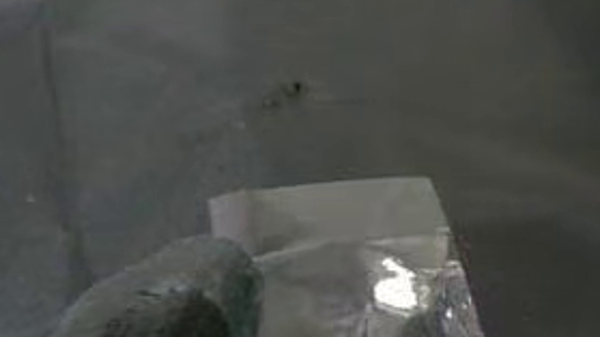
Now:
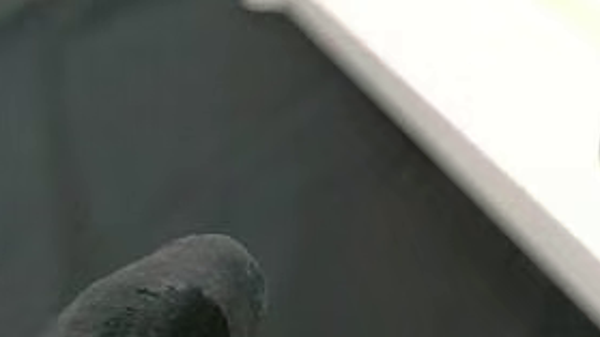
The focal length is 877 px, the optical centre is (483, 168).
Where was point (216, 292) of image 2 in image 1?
on the gripper
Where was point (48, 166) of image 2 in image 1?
out of view
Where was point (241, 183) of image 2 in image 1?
out of view
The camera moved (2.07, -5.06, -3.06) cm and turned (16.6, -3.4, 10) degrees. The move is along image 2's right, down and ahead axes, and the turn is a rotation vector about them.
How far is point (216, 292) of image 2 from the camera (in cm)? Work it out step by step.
Match in image 1: it moves with the camera, so can't triangulate
Depth: about 8.6 cm
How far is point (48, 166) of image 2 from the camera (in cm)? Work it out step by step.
Match in image 1: out of view, so can't triangulate
Depth: about 49.5 cm
